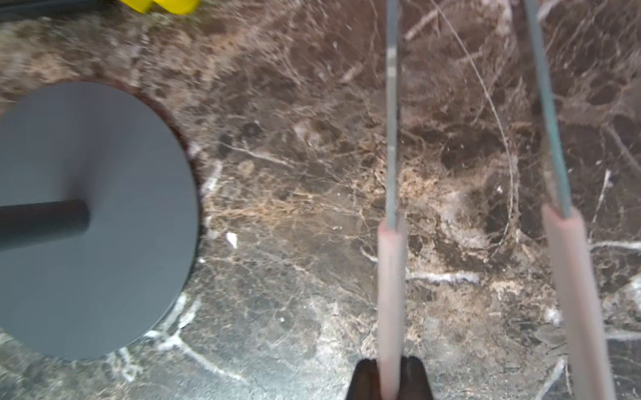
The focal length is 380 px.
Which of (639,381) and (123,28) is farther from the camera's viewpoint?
(123,28)

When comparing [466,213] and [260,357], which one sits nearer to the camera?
[466,213]

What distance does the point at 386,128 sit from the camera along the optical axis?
0.625 feet

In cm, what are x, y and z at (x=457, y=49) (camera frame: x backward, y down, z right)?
(-17.9, -7.3, 7.1)

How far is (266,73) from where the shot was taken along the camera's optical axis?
205mm

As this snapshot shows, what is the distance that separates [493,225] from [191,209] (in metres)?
0.158

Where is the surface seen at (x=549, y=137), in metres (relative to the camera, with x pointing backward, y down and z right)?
(-0.171, -0.029, 0.115)

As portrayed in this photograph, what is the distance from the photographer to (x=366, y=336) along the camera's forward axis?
7.87 inches

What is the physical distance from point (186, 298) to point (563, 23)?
24.0cm

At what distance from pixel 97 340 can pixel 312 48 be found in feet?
0.614

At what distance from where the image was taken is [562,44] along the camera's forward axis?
0.546ft

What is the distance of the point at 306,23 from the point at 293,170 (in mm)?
74

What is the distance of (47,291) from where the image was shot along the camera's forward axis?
23.9cm

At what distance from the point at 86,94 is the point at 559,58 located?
0.833 ft

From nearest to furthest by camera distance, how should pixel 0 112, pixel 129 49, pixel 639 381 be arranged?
pixel 639 381 → pixel 129 49 → pixel 0 112

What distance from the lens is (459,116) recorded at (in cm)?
18.1

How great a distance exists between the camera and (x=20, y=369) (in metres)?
0.250

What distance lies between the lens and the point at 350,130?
19.6 cm

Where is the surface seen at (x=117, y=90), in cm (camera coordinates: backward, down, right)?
(-22.2, -5.7, -10.8)

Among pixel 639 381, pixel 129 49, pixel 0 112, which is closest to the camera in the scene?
pixel 639 381

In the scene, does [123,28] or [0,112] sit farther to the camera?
[0,112]

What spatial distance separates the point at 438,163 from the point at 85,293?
20.1 cm

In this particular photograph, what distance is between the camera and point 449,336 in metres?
0.189
